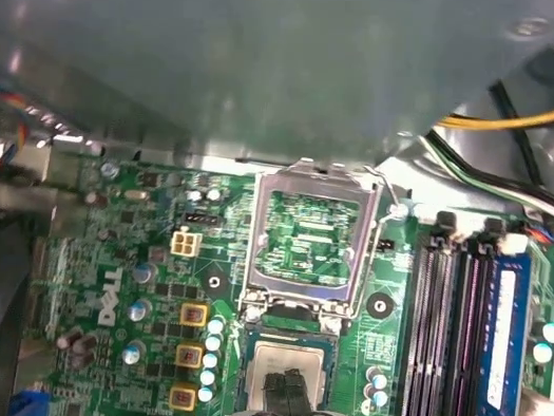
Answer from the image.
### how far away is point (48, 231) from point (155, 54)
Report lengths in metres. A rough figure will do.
~0.10 m

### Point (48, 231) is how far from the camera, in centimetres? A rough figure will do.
~16 cm

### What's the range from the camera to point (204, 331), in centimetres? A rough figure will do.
~19 cm

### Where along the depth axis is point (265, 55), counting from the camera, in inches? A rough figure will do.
~3 in

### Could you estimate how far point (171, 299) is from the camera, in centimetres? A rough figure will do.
~19 cm

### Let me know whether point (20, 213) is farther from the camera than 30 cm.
no

